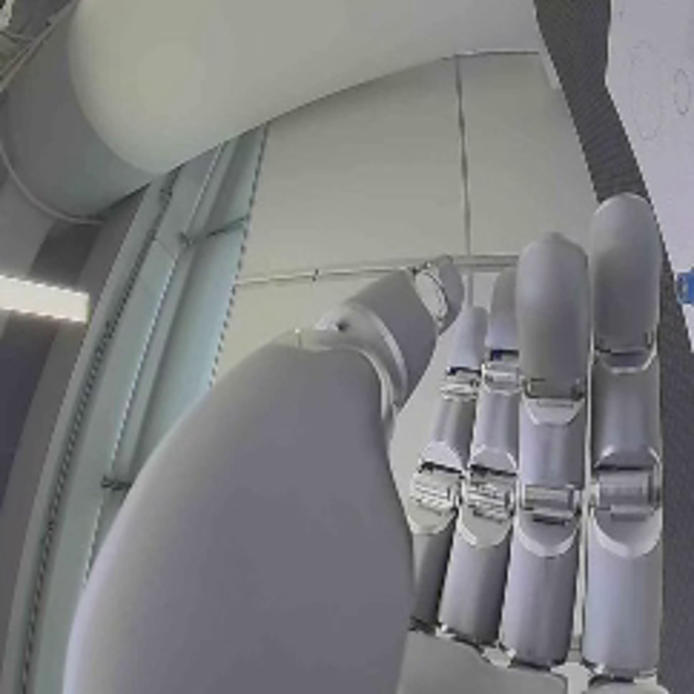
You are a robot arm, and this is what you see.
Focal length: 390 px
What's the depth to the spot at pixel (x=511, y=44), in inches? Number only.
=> 47.0
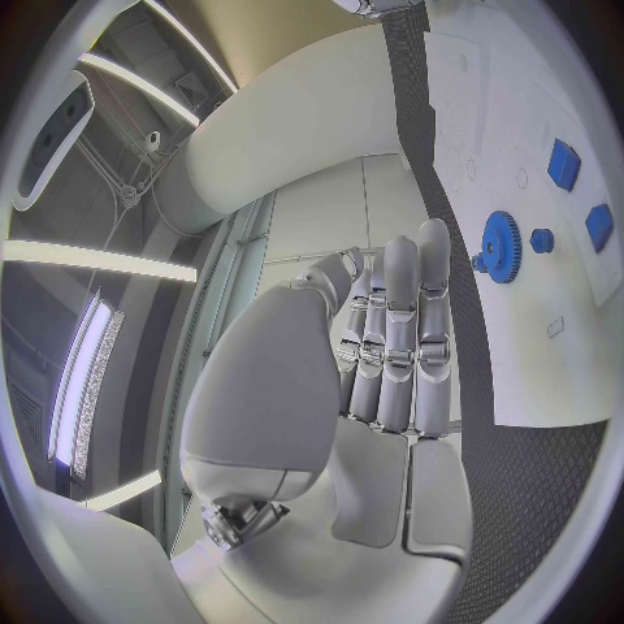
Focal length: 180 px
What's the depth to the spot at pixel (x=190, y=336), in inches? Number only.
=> 56.0
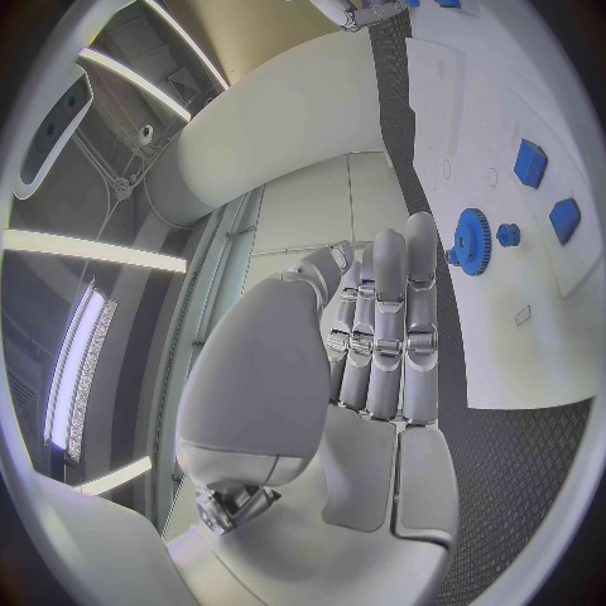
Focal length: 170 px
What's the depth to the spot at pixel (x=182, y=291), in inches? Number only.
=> 53.7
